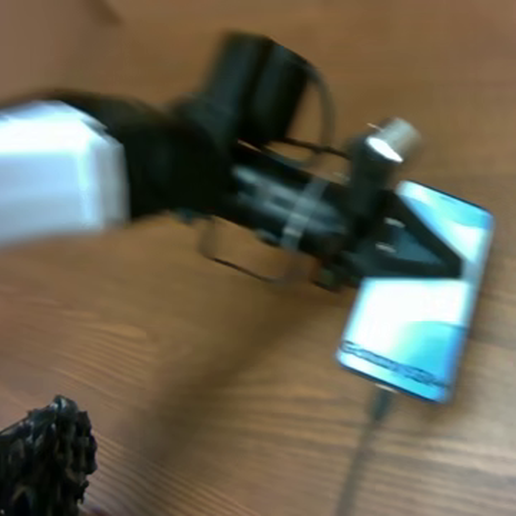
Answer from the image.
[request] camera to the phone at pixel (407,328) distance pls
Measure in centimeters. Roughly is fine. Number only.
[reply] 32
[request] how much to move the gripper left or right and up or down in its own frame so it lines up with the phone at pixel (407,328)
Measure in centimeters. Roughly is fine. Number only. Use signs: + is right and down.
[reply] 6, 11
